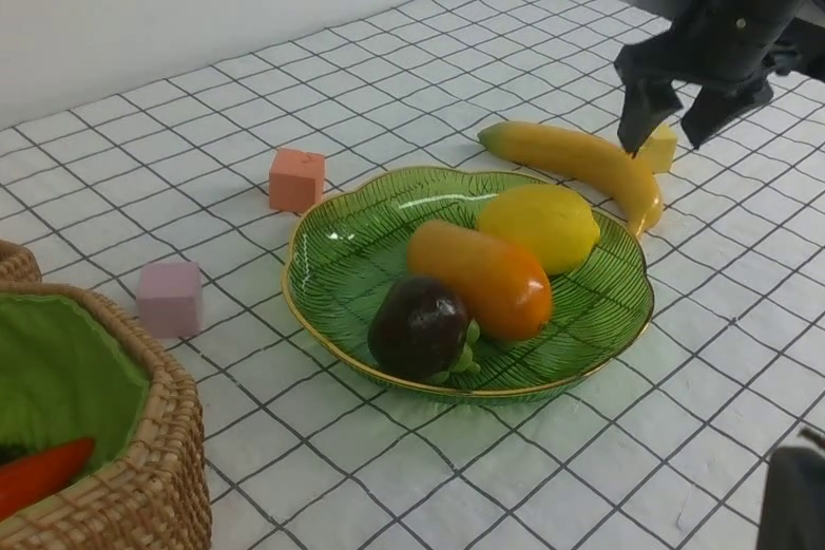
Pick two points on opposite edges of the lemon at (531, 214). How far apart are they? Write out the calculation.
Actual size ≈ 7.7 cm
Edge pixels: (500, 194), (590, 251)
Size in the image = √((590 - 500)² + (251 - 194)²) = 107 px
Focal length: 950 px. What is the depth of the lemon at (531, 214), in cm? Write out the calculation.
Distance = focal length · actual size / size in the image = 950 · 7.7 / 107 = 68.4 cm
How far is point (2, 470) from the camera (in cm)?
44.4
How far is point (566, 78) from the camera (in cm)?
102.5
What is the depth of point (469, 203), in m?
0.743
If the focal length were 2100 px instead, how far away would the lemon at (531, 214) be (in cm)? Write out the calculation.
Distance = focal length · actual size / size in the image = 2100 · 7.7 / 107 = 151.1 cm
